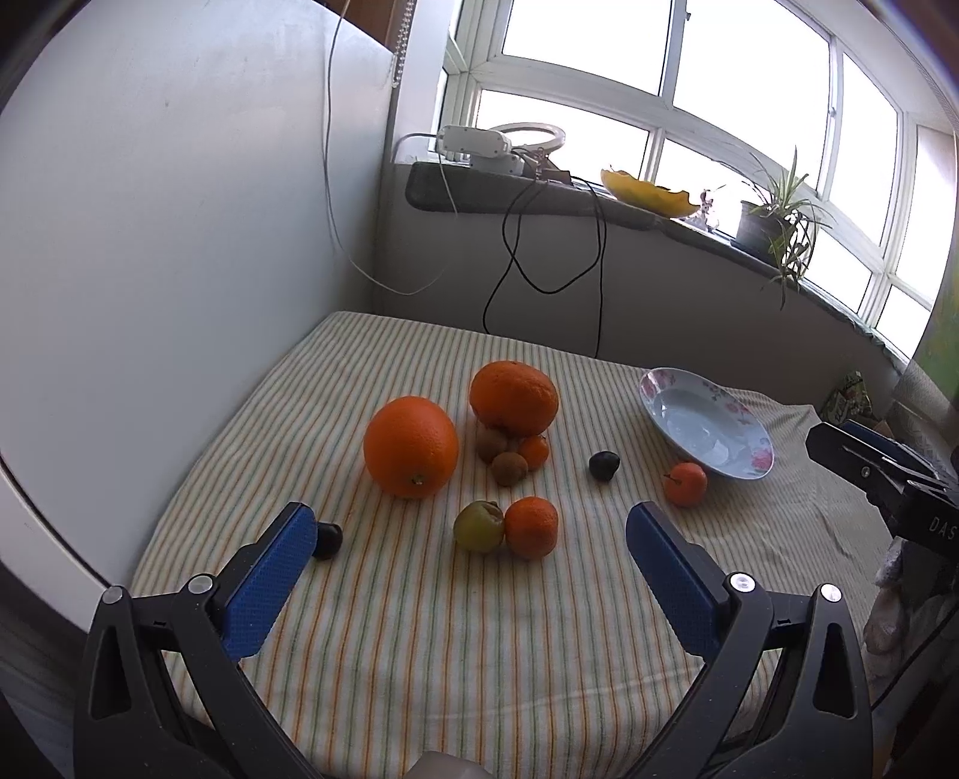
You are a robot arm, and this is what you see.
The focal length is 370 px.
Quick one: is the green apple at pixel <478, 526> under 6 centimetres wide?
yes

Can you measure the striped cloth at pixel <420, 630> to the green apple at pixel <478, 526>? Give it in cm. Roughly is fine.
Best guess: 7 centimetres.

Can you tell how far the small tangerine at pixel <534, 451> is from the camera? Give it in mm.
I'd estimate 287 millimetres.

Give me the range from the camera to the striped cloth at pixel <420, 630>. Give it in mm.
Approximately 173 millimetres.

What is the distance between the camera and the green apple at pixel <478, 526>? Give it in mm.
About 209 millimetres from the camera.

